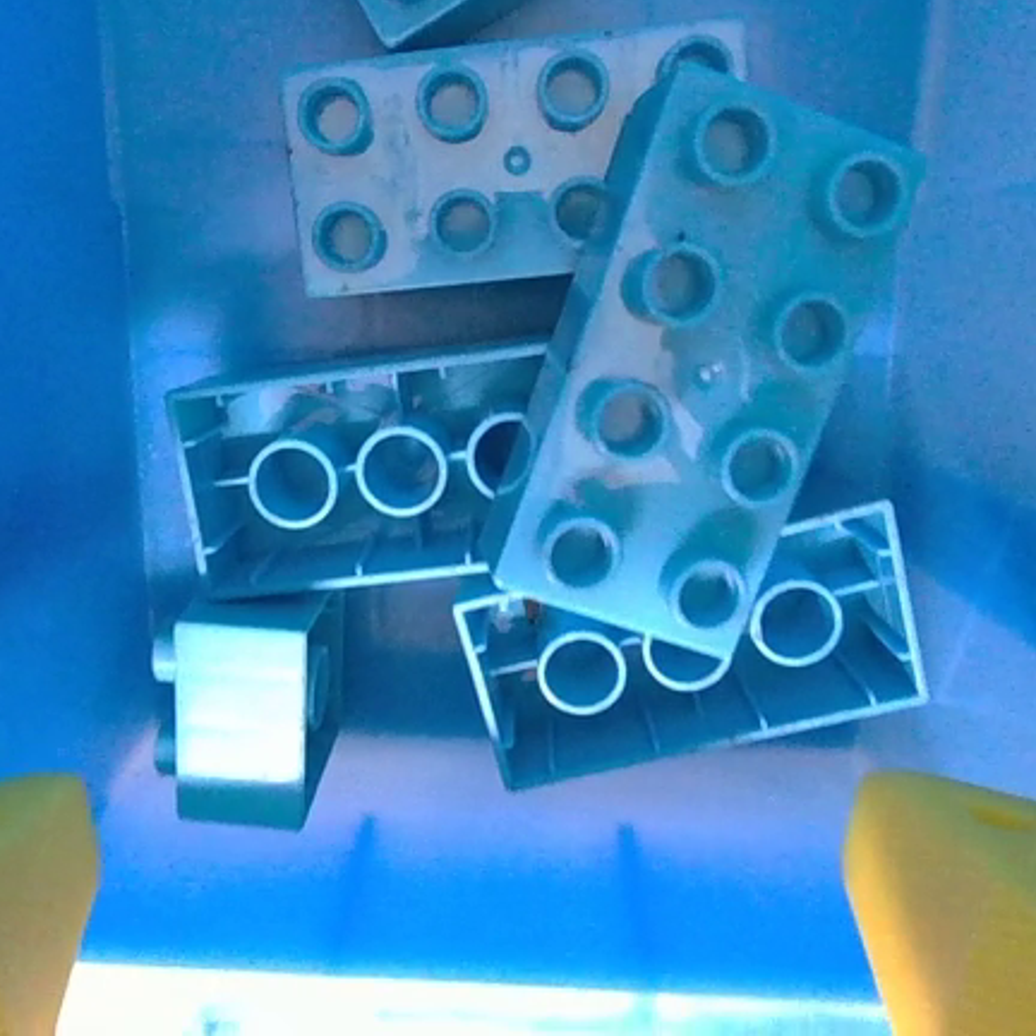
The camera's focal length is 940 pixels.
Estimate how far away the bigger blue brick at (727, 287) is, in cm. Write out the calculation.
True span ≈ 6.2 cm
Edges: (612, 623), (791, 104)
Apparent span = √((791 − 612)² + (623 − 104)²) = 549 px
Distance from the camera = focal length × true span / apparent span = 940 × 6.2 / 549 = 10.6 cm
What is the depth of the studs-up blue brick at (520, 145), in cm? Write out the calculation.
True span ≈ 3.1 cm
Edges: (510, 41), (534, 274)
Apparent span = √((534 − 510)² + (274 − 41)²) = 234 px
Distance from the camera = focal length × true span / apparent span = 940 × 3.1 / 234 = 12.5 cm
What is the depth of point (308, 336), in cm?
15.7
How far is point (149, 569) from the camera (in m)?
0.168
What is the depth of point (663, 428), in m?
0.109
